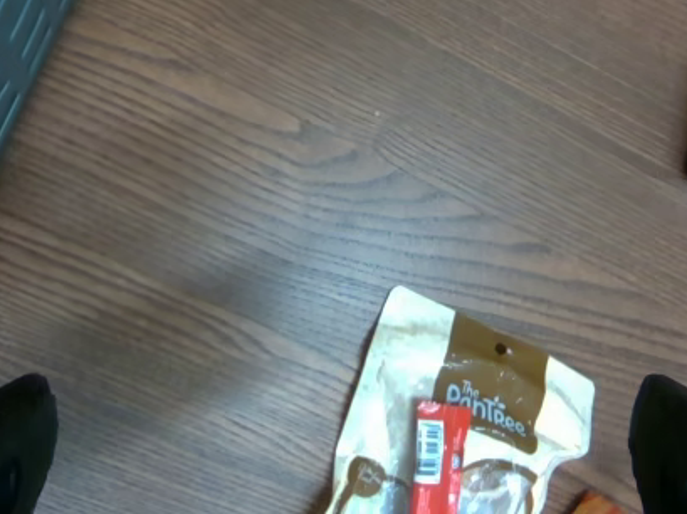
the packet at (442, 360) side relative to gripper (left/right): right
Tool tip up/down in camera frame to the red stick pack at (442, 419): down
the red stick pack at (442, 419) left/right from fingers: right by 6.1 centimeters
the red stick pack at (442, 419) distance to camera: 30.5 centimeters
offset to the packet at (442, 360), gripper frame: right by 6.5 centimeters, down by 14.9 centimeters and forward by 18.2 centimeters
